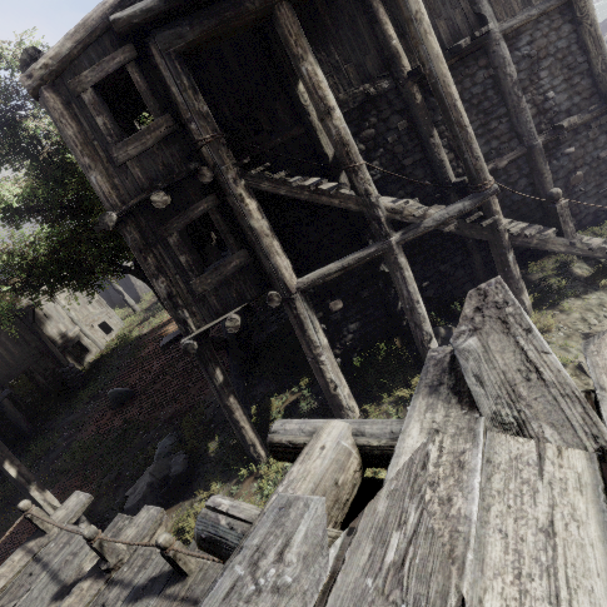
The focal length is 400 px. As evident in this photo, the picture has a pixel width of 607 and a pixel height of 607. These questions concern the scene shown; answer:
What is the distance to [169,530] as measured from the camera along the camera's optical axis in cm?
928

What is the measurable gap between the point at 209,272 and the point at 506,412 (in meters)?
6.85

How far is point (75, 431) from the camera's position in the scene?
1672 centimetres

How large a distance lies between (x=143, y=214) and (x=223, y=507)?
22.1 ft

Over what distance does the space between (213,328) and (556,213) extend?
48.5 feet

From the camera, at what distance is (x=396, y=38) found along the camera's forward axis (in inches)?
359

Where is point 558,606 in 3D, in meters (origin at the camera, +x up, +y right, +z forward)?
(-0.94, 0.80, 1.25)

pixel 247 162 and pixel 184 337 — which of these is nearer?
pixel 247 162

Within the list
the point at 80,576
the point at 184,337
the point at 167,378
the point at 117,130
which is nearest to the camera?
the point at 80,576

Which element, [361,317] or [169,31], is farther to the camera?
[361,317]

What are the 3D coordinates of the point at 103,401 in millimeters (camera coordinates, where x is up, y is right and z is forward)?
(-4281, -8812, 18135)

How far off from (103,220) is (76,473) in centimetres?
1033

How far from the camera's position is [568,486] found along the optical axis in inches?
64.2

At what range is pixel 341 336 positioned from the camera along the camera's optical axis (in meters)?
11.1

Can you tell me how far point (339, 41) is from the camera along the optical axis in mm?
9088

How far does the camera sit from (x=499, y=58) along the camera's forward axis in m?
9.43

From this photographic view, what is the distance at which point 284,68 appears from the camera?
8.98 m

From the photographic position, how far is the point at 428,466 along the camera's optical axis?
2011 millimetres

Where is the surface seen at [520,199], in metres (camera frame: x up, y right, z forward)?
(2.84, 5.90, 10.62)

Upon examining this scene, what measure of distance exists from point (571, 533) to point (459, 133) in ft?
26.2

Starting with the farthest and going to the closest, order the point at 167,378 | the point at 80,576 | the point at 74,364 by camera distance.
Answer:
the point at 74,364
the point at 167,378
the point at 80,576

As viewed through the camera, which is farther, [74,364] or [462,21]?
[74,364]

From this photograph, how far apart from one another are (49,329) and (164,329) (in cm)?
633
